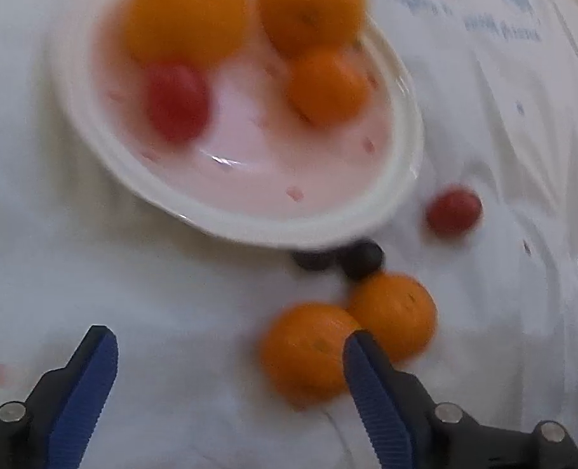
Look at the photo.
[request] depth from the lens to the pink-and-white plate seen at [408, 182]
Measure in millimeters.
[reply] 198 mm
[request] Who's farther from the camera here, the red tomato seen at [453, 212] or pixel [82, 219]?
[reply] The red tomato seen at [453, 212]
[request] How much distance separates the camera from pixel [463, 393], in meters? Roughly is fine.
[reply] 0.19 m
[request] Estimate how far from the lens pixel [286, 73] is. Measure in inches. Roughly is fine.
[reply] 8 in
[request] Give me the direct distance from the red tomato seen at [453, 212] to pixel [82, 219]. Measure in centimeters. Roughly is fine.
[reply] 19 cm
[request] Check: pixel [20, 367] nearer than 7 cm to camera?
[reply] No
